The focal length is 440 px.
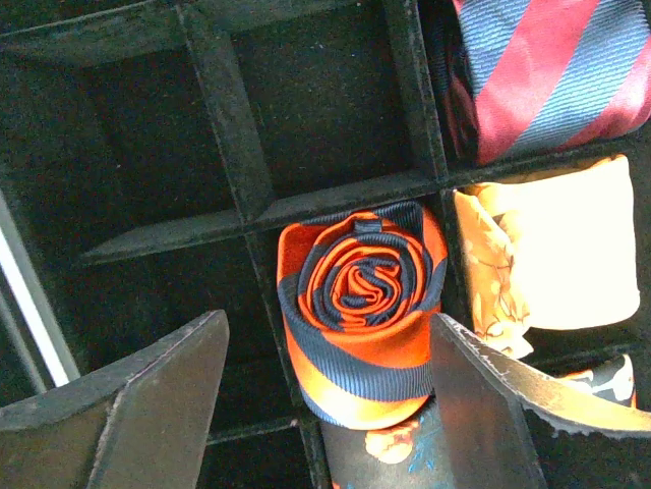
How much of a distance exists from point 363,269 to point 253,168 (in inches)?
2.70

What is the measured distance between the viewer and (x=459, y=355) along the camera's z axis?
10.2cm

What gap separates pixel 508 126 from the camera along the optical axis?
0.149m

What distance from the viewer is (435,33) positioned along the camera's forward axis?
16.6cm

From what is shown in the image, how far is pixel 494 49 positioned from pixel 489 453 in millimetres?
124

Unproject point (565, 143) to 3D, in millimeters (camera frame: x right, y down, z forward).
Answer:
(88, -37, 156)

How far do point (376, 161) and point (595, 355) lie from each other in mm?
132

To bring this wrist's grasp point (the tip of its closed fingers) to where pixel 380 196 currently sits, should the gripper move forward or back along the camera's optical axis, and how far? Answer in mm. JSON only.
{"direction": "forward", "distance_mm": 25}

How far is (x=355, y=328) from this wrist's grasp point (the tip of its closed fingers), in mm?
20

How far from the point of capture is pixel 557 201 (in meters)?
0.149

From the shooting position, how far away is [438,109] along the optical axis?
0.173 meters

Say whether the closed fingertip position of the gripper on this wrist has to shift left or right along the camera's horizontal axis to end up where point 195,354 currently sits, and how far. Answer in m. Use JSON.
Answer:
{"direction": "left", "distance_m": 0.034}

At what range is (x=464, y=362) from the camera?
0.321 feet

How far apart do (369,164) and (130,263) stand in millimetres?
127

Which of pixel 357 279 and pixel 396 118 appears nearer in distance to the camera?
pixel 357 279

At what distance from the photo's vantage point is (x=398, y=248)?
0.170 metres

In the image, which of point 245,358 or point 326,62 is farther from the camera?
point 245,358

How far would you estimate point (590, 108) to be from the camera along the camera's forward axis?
0.144 meters

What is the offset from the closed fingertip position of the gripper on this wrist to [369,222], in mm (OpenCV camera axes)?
(17, -34, 24)

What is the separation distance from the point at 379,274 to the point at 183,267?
4.72 inches

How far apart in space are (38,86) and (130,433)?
16.2 centimetres

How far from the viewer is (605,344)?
0.184 meters

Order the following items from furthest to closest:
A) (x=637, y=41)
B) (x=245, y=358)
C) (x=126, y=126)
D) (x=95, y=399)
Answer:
(x=245, y=358) > (x=126, y=126) > (x=637, y=41) > (x=95, y=399)

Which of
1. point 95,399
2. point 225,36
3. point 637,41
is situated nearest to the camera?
point 95,399

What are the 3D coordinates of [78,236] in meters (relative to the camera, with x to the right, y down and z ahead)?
(-0.104, -0.003, 0.190)

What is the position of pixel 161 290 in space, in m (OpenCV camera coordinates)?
(-0.087, 0.025, 0.239)

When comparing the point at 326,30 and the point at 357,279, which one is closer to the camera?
the point at 357,279
